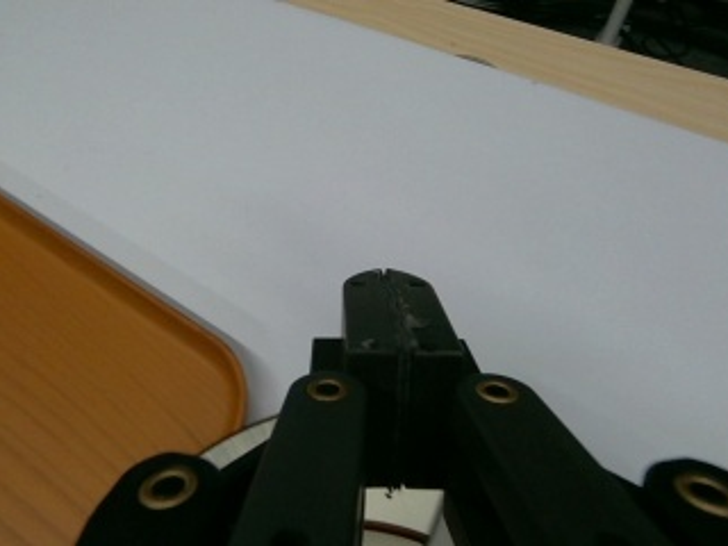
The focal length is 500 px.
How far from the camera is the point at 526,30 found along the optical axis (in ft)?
1.218

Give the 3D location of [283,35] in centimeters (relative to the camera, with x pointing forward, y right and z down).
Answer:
(33.7, -5.6, -16.4)

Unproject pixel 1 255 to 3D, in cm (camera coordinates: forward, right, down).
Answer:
(23.2, -17.9, -0.8)

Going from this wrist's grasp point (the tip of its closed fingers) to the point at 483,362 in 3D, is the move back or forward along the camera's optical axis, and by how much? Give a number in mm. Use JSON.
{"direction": "forward", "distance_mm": 95}

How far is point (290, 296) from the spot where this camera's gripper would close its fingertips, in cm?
11.5

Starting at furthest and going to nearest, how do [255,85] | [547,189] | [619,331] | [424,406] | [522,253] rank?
[255,85], [547,189], [522,253], [619,331], [424,406]

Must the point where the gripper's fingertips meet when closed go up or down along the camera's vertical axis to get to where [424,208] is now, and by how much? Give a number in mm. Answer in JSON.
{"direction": "up", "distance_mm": 39}

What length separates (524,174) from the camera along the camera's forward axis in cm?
26.6

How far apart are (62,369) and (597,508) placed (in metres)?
0.211

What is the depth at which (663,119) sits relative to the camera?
0.320 m

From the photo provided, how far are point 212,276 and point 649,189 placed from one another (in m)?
0.223

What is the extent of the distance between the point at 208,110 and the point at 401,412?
0.871 feet

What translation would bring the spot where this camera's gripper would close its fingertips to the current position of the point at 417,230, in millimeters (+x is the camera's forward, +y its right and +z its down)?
(132, 24, -27)

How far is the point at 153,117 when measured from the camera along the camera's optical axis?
0.957ft

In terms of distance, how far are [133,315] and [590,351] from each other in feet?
0.647

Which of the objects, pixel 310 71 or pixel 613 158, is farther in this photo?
pixel 310 71

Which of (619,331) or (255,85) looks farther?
(255,85)

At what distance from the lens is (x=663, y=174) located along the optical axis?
0.267 m

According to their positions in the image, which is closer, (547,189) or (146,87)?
(547,189)

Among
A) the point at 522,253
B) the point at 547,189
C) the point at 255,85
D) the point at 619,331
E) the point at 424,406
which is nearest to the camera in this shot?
the point at 424,406

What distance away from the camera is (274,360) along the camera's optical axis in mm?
205

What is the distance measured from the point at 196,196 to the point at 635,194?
0.741ft

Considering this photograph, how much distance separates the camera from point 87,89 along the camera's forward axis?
308 mm

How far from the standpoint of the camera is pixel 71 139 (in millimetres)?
282

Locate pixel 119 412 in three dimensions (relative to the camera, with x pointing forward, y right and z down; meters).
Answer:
(0.189, -0.097, 0.055)

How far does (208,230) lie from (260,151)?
2.36 inches

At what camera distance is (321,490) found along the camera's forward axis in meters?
0.054
